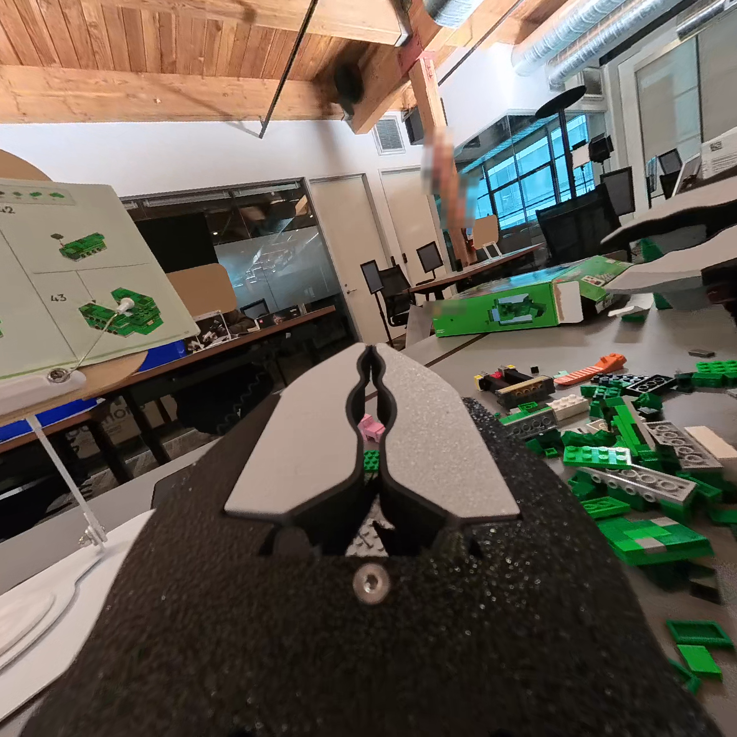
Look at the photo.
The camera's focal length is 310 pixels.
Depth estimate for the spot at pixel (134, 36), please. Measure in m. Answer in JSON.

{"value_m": 2.62}

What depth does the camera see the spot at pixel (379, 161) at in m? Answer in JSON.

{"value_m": 4.56}

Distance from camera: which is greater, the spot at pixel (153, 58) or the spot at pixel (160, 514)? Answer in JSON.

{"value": "spot at pixel (153, 58)"}

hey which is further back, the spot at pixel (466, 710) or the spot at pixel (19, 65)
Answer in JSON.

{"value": "spot at pixel (19, 65)"}

